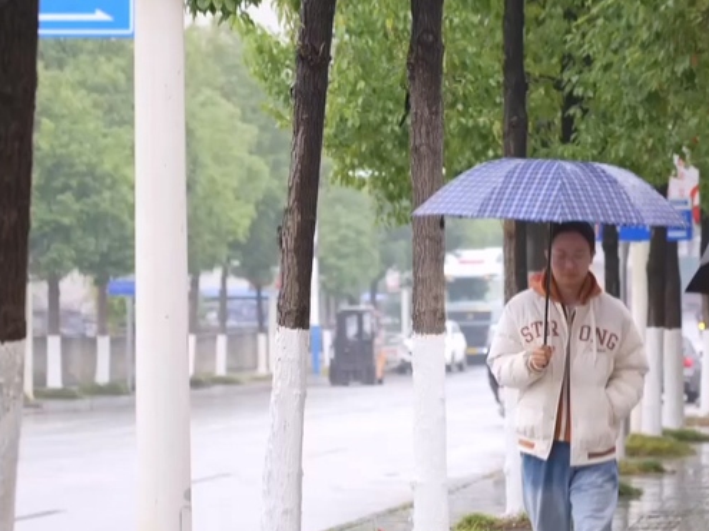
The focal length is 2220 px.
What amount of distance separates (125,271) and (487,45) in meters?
36.3

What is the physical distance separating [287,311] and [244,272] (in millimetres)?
62921

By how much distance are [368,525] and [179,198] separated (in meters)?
8.96

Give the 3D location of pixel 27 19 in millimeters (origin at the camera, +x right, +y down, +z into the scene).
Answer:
(-785, -593, 5379)

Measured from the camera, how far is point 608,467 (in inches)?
357

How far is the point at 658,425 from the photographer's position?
26859 mm

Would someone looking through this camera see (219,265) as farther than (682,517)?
Yes

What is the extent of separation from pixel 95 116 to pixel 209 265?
11.0 metres

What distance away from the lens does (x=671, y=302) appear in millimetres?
28521

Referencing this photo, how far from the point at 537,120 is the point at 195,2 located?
9.46 meters

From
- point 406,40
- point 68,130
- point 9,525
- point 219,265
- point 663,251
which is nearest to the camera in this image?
point 9,525

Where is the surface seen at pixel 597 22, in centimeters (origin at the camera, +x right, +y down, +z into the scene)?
(202, -202, 1833)

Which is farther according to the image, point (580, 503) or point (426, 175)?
point (426, 175)

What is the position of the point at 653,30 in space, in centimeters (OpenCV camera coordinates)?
(231, -181, 1707)

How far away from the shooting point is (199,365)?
6866 centimetres

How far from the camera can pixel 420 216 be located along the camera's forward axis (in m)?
10.9

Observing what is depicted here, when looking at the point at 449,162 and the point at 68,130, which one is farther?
the point at 68,130

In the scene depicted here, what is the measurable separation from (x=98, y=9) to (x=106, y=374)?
36646 mm

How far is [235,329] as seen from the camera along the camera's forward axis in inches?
3044

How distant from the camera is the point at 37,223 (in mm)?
52225

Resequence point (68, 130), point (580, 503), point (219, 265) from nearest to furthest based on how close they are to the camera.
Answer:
point (580, 503), point (68, 130), point (219, 265)

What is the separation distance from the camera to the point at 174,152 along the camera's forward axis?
28.0 ft

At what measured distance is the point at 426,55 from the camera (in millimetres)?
13129
